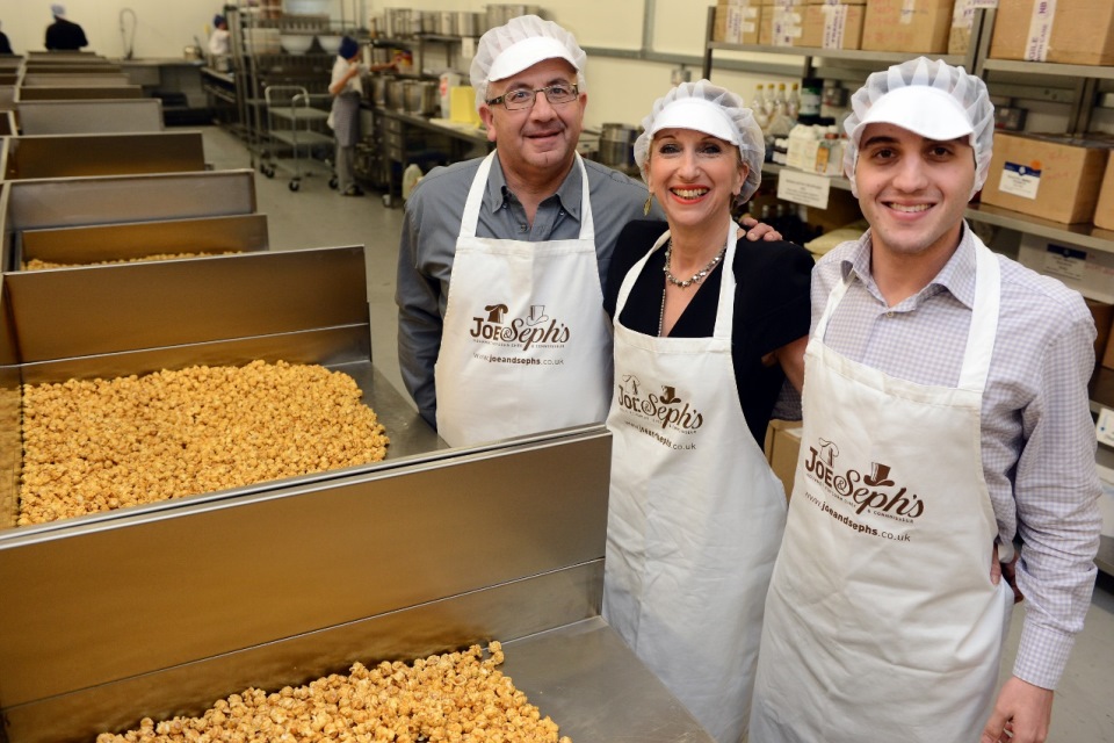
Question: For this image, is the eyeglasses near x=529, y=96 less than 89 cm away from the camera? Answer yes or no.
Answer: No.

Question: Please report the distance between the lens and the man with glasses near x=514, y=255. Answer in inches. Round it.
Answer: Around 79 in.

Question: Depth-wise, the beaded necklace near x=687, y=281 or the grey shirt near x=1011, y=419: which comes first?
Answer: The grey shirt.

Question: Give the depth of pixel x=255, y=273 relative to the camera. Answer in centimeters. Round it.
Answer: Around 241 cm.

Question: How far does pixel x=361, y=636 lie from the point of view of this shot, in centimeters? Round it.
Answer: Around 161 cm.

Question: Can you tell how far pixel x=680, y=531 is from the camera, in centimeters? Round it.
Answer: Around 188 cm.

